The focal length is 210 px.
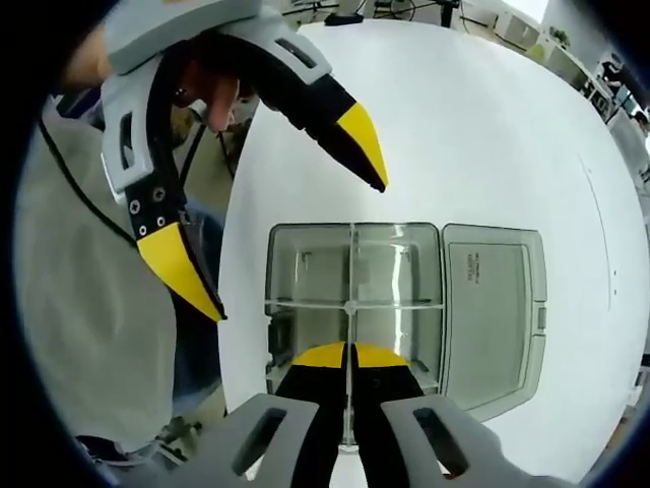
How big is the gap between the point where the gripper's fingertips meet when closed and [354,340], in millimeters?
43

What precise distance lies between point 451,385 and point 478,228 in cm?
13.0

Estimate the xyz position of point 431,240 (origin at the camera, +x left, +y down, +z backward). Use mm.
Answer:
(-64, -5, -142)

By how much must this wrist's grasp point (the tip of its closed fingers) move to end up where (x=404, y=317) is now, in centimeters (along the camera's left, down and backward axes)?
(-4.2, 0.2, -3.8)

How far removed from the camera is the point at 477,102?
0.699ft

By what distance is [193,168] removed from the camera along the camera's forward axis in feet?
3.67

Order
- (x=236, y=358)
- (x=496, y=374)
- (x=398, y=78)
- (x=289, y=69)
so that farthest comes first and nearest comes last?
(x=398, y=78) > (x=236, y=358) > (x=496, y=374) > (x=289, y=69)

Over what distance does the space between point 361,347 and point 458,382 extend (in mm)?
110

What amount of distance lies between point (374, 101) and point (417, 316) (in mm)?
251

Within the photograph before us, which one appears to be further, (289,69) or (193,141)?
(193,141)

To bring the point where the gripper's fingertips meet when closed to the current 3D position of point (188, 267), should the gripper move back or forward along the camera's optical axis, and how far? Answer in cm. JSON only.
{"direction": "back", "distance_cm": 5.8}

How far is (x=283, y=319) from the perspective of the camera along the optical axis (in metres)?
0.15

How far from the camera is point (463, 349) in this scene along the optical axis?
13.9cm

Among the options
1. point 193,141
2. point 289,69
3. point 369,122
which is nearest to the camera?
point 289,69

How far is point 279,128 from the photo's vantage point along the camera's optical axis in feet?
0.75

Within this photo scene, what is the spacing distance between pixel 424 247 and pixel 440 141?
13.6 centimetres

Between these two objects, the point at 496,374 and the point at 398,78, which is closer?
the point at 496,374

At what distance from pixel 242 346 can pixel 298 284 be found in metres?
0.08

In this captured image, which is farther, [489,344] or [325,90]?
[489,344]

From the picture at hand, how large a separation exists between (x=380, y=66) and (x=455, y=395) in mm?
429

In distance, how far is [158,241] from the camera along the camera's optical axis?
2.47 inches

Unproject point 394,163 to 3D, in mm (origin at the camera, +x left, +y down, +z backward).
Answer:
(-54, -85, -199)

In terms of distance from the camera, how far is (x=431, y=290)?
0.480 ft

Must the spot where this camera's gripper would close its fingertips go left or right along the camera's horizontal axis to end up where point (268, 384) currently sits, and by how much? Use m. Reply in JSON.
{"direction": "left", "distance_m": 0.061}

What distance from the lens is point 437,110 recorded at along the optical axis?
0.21 m

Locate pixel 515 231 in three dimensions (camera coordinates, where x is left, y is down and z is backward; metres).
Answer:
(-0.152, -0.014, -0.140)

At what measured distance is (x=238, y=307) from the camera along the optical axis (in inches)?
7.17
